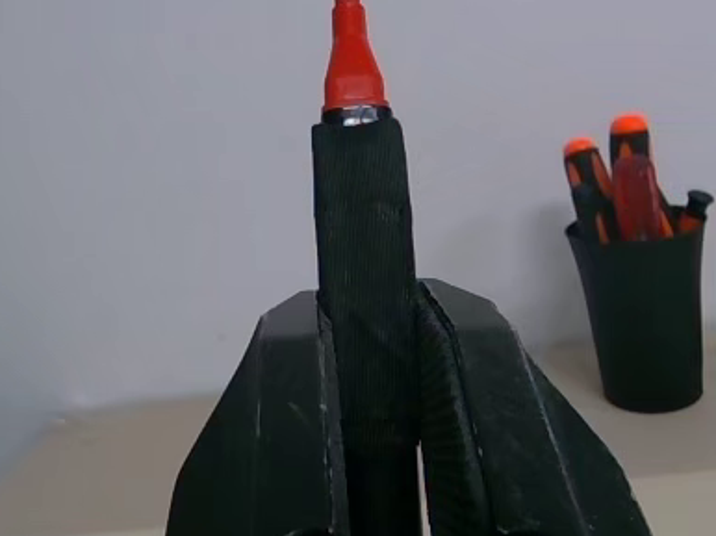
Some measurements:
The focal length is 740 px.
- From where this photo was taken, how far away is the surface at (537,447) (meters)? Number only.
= 0.066
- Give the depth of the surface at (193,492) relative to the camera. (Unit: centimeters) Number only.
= 6.5
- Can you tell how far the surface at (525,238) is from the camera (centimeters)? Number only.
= 58.2
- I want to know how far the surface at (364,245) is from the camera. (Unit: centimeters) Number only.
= 9.6
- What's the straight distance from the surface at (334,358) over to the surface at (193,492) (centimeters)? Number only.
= 3.0
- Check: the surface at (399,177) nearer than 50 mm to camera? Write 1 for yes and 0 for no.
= 0
